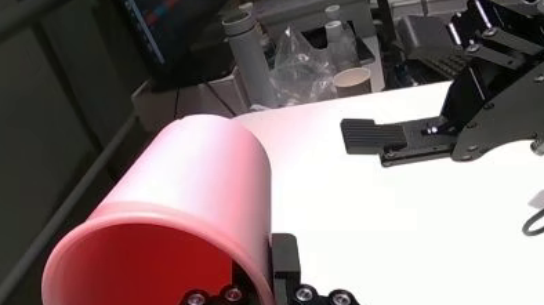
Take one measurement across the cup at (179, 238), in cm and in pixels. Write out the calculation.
Actual size ≈ 6.7 cm
Opposite edges: (47, 263), (269, 222)
Size in the image = sqrt((269 - 47)^2 + (263 - 222)^2) = 226 px
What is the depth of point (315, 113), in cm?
74.6
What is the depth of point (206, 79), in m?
1.248
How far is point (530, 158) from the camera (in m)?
0.505
